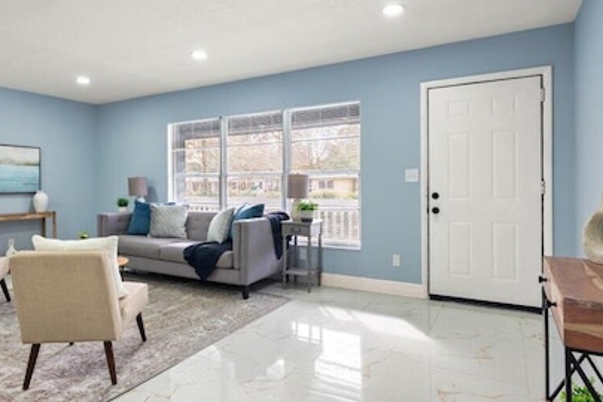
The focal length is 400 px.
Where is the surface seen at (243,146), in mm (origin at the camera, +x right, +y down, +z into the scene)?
(-760, -707, 5086)

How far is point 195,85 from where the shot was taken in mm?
5286

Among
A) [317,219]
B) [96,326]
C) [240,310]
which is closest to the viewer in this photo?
[96,326]

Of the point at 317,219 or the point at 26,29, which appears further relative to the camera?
the point at 317,219

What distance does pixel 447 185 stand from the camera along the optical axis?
3924mm

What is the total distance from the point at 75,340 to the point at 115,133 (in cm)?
464

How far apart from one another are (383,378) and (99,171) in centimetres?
564

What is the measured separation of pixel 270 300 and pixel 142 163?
10.7 ft

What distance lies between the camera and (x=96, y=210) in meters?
6.36

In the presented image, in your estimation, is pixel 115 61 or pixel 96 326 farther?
pixel 115 61

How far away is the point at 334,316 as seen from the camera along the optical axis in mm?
3519

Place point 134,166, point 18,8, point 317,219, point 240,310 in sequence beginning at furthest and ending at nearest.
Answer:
1. point 134,166
2. point 317,219
3. point 240,310
4. point 18,8

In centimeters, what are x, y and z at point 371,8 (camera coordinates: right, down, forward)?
(52, -146, 300)

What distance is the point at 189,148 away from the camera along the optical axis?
5.56m

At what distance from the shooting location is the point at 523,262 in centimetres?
367

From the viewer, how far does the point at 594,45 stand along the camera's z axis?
2596mm

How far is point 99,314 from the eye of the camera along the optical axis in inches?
86.9

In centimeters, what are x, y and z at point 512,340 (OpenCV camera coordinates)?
(151, 100, 305)

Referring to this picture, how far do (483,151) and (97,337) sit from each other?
11.3ft

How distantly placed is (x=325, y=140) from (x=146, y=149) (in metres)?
2.89

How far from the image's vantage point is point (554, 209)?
353 cm

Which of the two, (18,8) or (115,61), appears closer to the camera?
(18,8)

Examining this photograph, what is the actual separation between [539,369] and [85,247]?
111 inches
